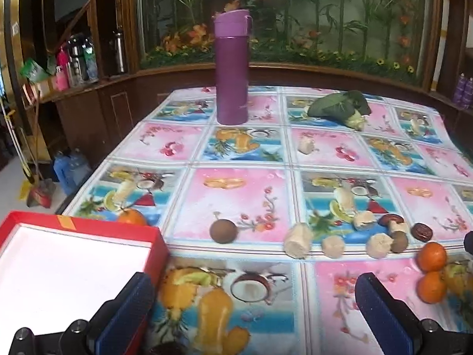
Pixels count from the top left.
Hit the leafy green vegetable seen at (339, 106) from its right side, as seen in the image: would it move toward the picture's middle?
=> yes
From the camera's view, does putting your hand on the left side of the leafy green vegetable seen at (339, 106) and pushing move the leafy green vegetable seen at (339, 106) toward the brown round fruit seen at (222, 231)?
=> no
Would the brown round fruit seen at (222, 231) take up less room on the table than the purple flask seen at (231, 68)?
=> yes
Does a band rising from the image's bottom edge touch the leafy green vegetable seen at (339, 106) before it touches the brown round fruit seen at (222, 231)?
=> no
False or true: the brown round fruit seen at (222, 231) is not larger than the purple flask seen at (231, 68) in real life?
=> true
